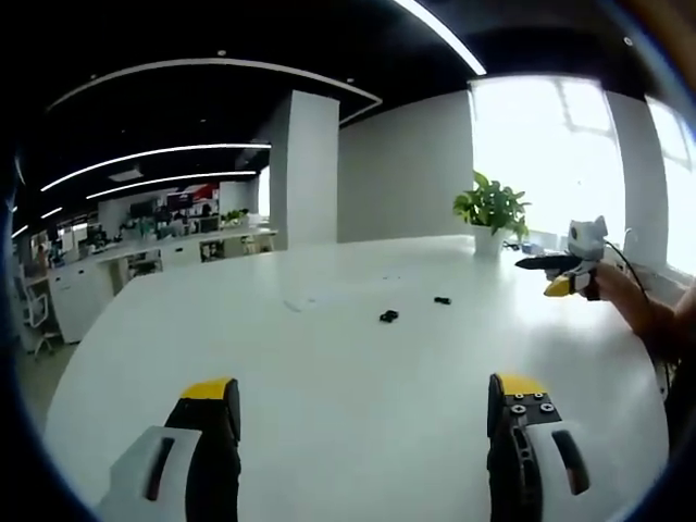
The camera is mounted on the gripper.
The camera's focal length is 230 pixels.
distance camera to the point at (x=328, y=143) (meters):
2.35
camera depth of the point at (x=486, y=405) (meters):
0.16
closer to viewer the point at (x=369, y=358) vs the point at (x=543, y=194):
point at (x=369, y=358)
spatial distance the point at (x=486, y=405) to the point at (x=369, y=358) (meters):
0.14
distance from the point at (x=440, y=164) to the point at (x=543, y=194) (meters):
1.23
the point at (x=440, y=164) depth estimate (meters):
2.36
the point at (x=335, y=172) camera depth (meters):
2.50
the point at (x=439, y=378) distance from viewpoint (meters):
0.20
